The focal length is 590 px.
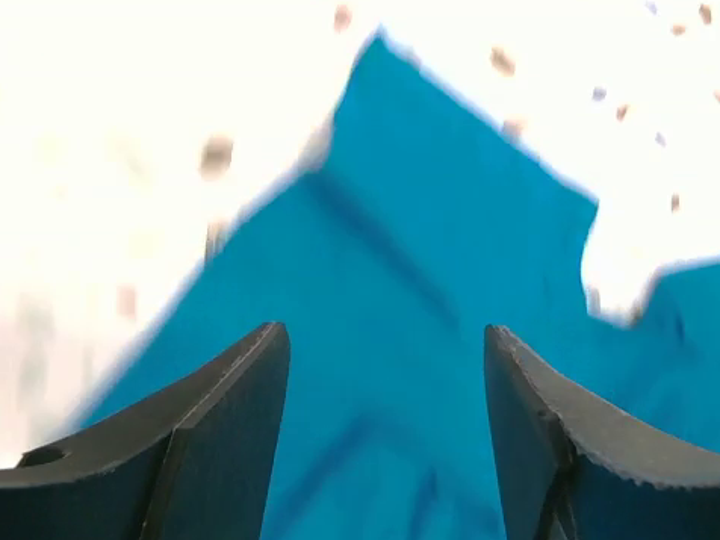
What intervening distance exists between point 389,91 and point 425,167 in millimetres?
45

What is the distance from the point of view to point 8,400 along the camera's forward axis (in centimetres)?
26.5

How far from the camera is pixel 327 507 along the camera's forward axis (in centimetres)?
29.8

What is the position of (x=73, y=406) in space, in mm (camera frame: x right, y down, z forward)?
(-124, 59, 271)

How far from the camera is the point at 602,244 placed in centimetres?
35.0

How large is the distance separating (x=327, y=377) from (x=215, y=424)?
0.673 feet

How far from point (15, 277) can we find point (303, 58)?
16.7 centimetres

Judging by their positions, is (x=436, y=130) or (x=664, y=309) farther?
(x=664, y=309)

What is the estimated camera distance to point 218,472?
0.10 m

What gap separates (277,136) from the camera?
0.977 ft

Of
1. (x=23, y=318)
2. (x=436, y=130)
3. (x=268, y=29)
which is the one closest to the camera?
(x=23, y=318)

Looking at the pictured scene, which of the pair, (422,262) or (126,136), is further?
(422,262)

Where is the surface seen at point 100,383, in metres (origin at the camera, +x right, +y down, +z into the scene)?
(-0.114, 0.050, 0.274)

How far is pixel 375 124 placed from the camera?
1.016ft

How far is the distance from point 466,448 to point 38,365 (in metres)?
0.21

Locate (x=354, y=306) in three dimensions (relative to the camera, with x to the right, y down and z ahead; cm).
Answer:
(-0.2, 1.8, 30.4)

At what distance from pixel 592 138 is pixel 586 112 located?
16 mm

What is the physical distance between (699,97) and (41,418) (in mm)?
424

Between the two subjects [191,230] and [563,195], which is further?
[563,195]

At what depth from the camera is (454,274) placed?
320 mm

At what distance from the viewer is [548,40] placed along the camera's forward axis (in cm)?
34.4

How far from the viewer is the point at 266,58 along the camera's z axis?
297mm

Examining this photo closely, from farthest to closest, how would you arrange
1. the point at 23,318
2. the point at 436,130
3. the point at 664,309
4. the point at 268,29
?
the point at 664,309 > the point at 436,130 > the point at 268,29 > the point at 23,318
